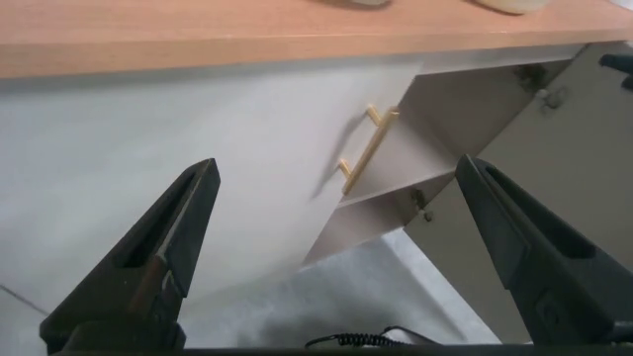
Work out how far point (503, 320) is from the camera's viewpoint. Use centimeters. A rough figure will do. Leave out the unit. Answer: 74
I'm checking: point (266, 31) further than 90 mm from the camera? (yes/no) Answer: yes
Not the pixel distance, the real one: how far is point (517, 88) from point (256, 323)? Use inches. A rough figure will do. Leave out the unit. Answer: 29
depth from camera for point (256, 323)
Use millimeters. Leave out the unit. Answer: 761
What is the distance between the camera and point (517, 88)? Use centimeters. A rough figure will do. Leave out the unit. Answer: 56
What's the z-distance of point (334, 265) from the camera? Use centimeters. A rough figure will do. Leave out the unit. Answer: 91
